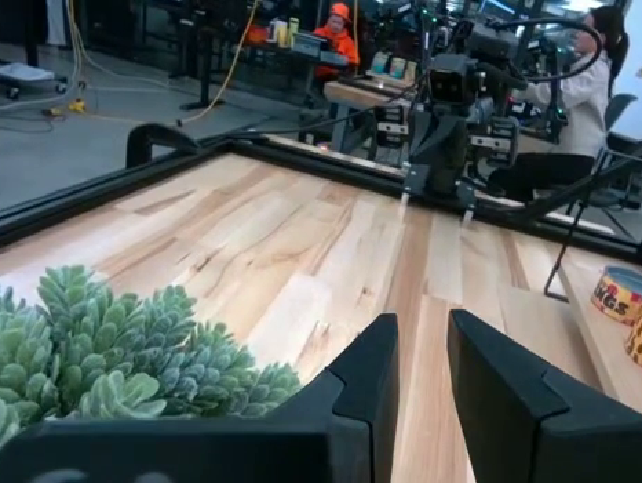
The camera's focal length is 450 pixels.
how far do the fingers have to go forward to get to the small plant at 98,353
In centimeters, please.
1.5 cm

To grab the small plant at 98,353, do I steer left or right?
Left

